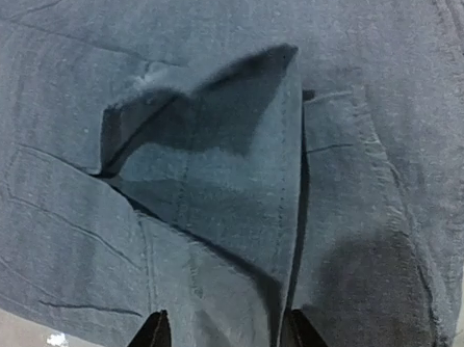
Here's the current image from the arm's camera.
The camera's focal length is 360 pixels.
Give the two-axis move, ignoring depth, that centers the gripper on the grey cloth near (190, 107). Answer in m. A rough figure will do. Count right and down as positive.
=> (-0.01, -0.04)
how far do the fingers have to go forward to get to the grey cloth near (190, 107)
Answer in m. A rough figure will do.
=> 0.08
